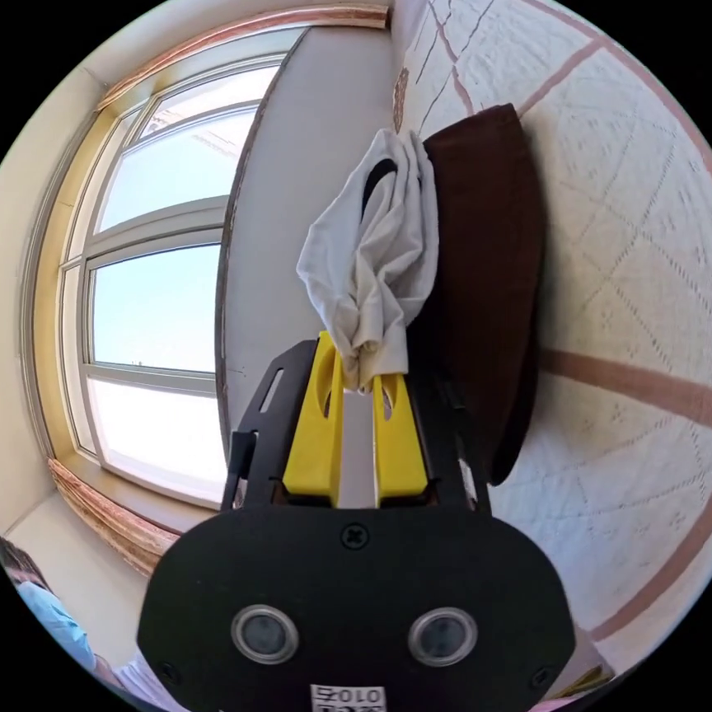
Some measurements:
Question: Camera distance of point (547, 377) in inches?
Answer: 4.4 in.

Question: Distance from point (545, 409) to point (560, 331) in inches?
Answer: 2.0 in.

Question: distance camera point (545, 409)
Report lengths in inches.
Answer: 4.5 in.

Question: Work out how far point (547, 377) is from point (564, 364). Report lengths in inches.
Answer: 0.6 in.

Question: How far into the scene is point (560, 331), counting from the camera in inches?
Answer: 4.0 in.

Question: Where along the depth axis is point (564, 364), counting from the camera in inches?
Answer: 3.9 in.

